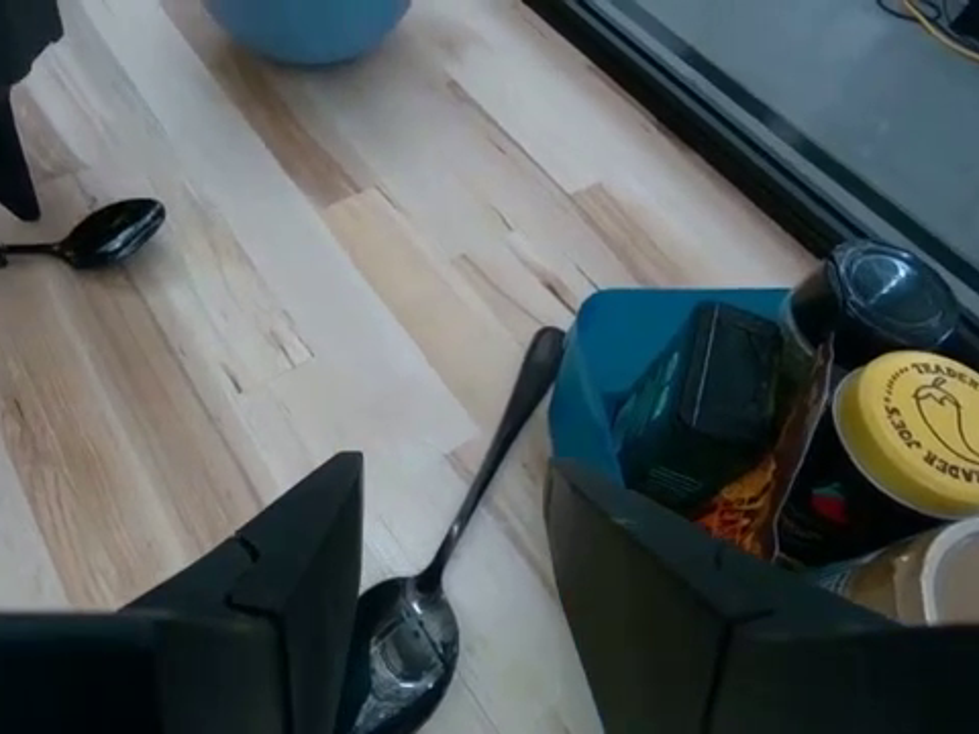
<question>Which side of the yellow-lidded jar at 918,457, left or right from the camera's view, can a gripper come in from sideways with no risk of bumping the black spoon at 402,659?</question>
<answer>right</answer>
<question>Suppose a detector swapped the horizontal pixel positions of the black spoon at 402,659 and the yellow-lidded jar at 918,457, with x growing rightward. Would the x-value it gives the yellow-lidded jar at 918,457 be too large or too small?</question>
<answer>too small</answer>
